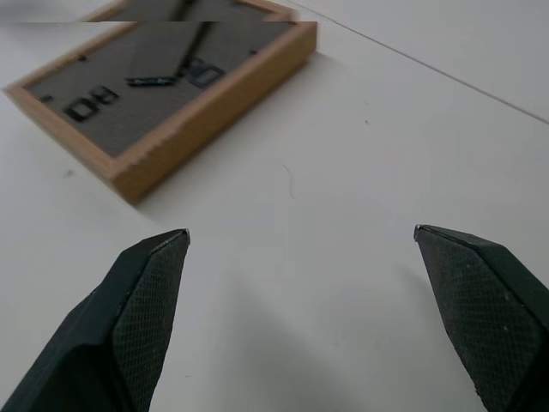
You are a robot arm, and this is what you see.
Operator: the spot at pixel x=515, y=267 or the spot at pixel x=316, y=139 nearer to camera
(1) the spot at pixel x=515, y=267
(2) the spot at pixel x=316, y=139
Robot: (1) the spot at pixel x=515, y=267
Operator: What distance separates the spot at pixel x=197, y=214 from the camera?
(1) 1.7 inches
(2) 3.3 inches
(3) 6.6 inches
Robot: (3) 6.6 inches
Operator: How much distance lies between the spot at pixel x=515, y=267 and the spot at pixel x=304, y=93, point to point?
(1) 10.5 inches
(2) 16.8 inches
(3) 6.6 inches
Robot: (3) 6.6 inches
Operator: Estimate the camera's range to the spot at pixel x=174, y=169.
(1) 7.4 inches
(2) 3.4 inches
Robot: (1) 7.4 inches
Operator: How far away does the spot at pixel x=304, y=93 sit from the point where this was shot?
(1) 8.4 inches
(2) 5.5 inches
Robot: (1) 8.4 inches
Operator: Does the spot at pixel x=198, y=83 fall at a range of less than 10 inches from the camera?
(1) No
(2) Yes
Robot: (2) Yes
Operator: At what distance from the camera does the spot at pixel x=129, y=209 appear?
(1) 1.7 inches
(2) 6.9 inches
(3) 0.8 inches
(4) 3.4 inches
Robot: (2) 6.9 inches
